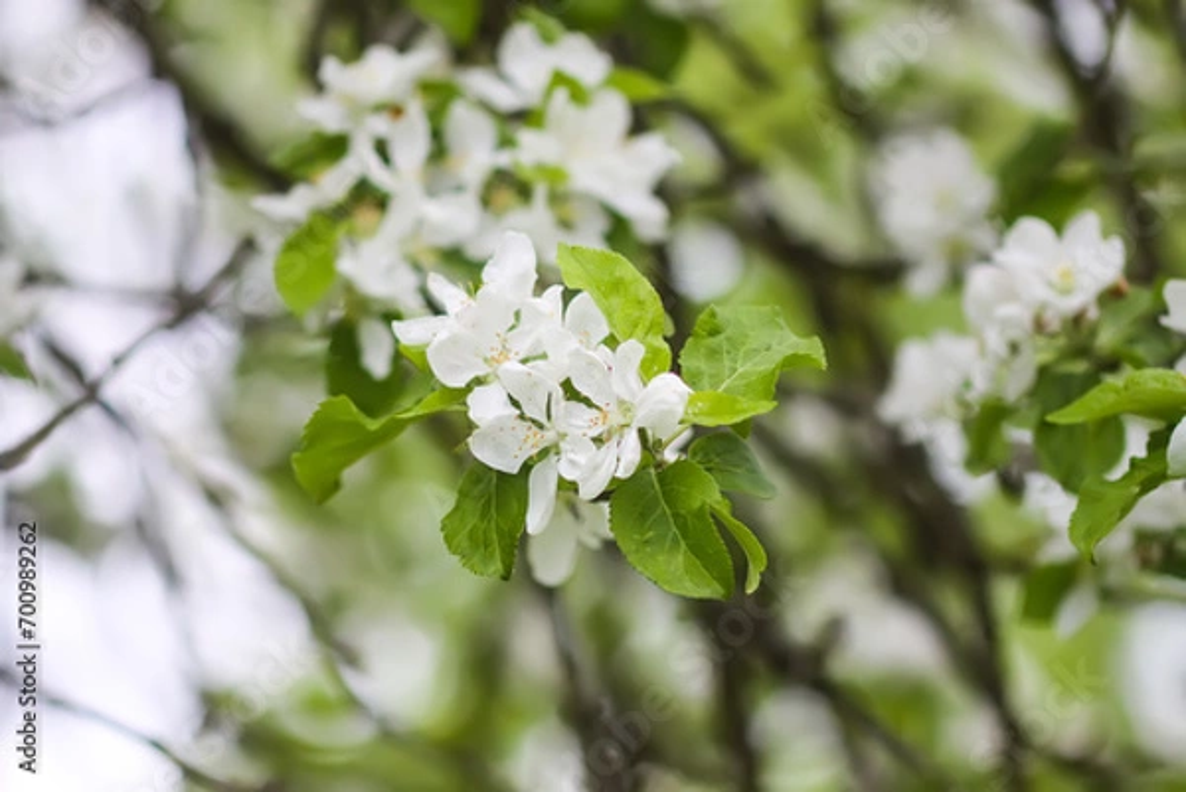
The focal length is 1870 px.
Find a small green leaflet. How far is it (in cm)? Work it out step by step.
Pixel: (352, 439)
Edge pixels: (293, 469), (463, 392)
Size in the image = sqrt((463 - 293)**2 + (469 - 392)**2) = 187 px
Physical size ~ 4.3 cm
Distance = focal length * physical size / size in the image = 1870 * 4.3 / 187 = 43.0 cm
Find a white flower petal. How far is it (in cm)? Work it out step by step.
Pixel: (554, 550)
Edge pixels: (546, 585), (566, 508)
Size in the image = sqrt((566 - 546)**2 + (585 - 508)**2) = 80 px
Physical size ~ 1.9 cm
Distance = focal length * physical size / size in the image = 1870 * 1.9 / 80 = 44.4 cm
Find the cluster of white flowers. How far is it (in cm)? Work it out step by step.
Pixel: (477, 158)
Edge pixels: (255, 202), (659, 135)
Size in the image = sqrt((659 - 255)**2 + (202 - 135)**2) = 410 px
Physical size ~ 11.5 cm
Distance = focal length * physical size / size in the image = 1870 * 11.5 / 410 = 52.5 cm
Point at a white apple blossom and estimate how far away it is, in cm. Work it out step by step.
Pixel: (550, 397)
Edge pixels: (483, 275), (605, 536)
Size in the image = sqrt((605 - 483)**2 + (536 - 275)**2) = 288 px
Physical size ~ 6.3 cm
Distance = focal length * physical size / size in the image = 1870 * 6.3 / 288 = 40.9 cm
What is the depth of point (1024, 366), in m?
0.49
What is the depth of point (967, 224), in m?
0.63
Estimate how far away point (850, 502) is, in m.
0.77
